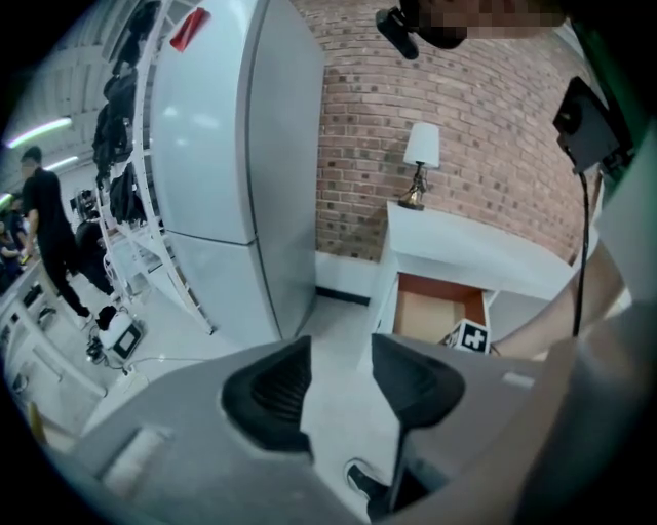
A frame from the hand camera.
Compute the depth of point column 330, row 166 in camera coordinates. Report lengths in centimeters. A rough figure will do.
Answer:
76 centimeters
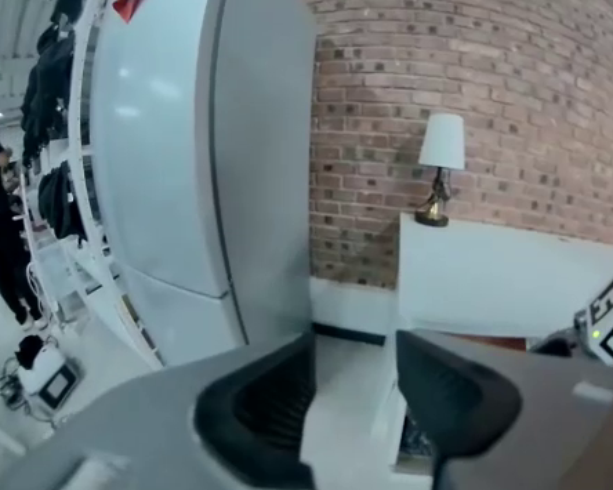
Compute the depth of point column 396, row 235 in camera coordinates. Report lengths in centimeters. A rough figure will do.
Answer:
83 centimeters
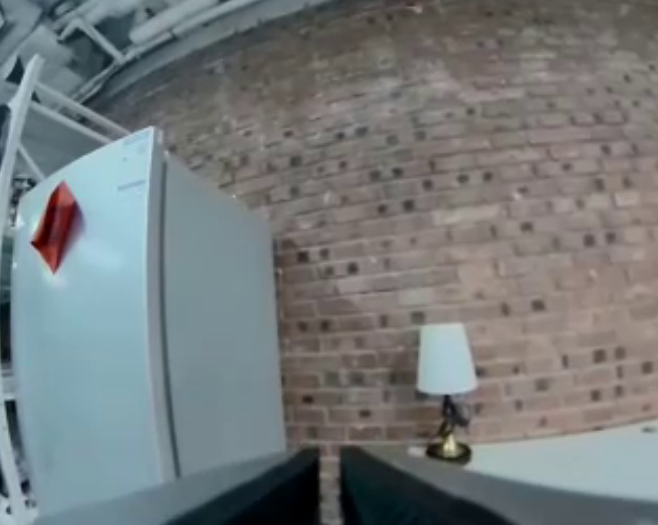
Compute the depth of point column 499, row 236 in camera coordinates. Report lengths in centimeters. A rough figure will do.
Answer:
90 centimeters
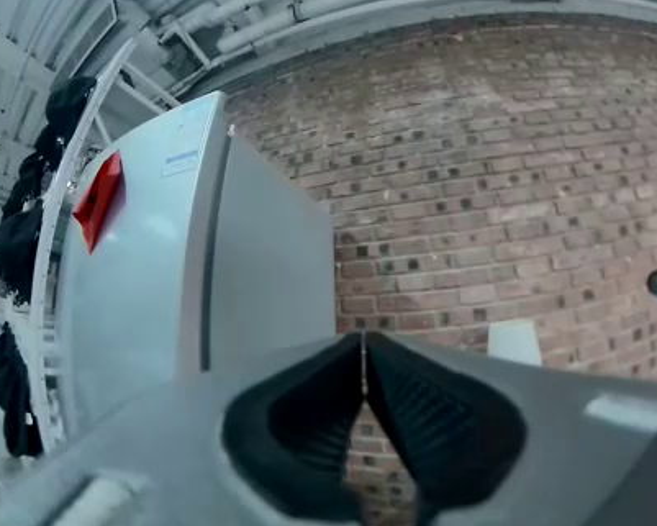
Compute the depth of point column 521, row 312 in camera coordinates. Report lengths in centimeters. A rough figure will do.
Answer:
62 centimeters
